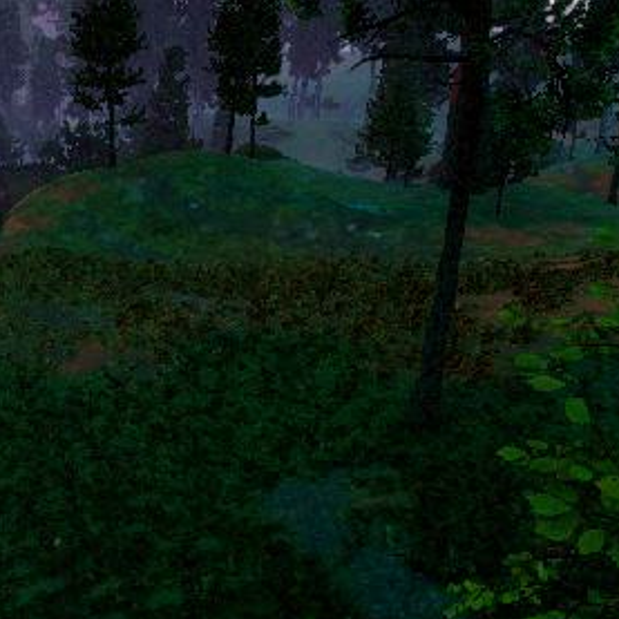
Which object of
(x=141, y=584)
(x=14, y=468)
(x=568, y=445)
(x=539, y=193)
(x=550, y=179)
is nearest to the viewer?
(x=568, y=445)

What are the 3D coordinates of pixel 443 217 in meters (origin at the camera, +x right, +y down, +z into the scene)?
(7.71, -5.59, 45.33)

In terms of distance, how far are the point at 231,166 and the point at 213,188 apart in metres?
3.70

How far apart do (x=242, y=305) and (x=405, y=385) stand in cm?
961

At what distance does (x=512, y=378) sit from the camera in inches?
882

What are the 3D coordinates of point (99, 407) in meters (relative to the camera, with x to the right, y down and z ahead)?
(-7.78, 3.64, 25.56)

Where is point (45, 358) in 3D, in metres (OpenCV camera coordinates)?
(-11.06, 2.08, 28.56)

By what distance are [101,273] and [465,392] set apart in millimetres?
19640

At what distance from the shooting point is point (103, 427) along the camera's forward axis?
24.2 metres

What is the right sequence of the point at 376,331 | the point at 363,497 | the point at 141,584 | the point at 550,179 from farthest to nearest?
the point at 550,179 > the point at 376,331 > the point at 363,497 > the point at 141,584

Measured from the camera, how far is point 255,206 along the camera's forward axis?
45.1 metres

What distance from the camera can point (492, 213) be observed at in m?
46.3

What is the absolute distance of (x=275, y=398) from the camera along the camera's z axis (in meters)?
24.2

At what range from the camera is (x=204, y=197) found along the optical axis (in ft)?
147

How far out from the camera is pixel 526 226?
1726 inches

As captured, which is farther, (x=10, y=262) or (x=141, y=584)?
(x=10, y=262)

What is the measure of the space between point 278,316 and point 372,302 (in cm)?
372

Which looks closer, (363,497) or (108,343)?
(363,497)

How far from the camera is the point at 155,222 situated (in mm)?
42512

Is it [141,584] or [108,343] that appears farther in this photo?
[108,343]

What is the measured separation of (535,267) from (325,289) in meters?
10.7

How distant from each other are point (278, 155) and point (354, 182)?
37.7 feet

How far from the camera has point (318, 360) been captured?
25751mm
